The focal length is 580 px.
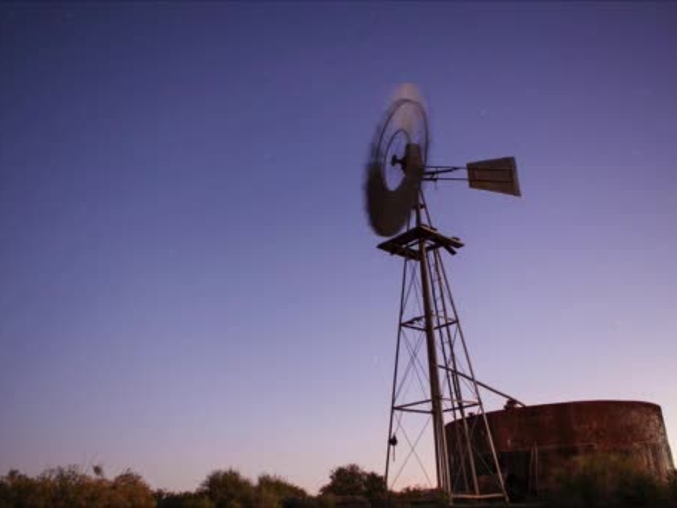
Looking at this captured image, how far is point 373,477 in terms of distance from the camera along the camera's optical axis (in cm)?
4648

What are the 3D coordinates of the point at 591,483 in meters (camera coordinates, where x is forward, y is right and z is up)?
(13.84, 5.99, -5.42)

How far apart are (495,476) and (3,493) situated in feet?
58.2

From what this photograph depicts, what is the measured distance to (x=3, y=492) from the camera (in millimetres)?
15201

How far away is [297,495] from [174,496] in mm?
4809

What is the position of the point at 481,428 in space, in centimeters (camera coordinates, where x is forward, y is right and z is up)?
(2640, 650, -791)

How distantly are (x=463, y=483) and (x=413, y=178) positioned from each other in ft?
44.0

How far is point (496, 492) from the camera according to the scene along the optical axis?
2373 cm

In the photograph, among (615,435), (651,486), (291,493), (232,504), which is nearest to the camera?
(651,486)

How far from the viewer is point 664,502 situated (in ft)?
44.7

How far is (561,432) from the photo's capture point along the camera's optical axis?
24538mm

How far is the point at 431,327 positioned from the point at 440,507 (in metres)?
6.88

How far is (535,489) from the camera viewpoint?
23833 millimetres

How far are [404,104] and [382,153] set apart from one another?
2.35 metres

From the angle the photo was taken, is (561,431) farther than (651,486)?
Yes

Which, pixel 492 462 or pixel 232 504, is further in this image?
pixel 492 462

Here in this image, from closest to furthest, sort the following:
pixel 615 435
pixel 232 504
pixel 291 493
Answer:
pixel 232 504
pixel 291 493
pixel 615 435

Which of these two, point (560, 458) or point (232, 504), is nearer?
point (232, 504)

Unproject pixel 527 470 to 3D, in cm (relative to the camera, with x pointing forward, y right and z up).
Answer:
(2446, 794, -905)

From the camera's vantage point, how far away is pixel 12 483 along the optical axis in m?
15.4

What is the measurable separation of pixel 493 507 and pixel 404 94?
1691 cm

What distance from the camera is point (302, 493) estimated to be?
21.6 meters

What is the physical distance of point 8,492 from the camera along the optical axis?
1514 centimetres
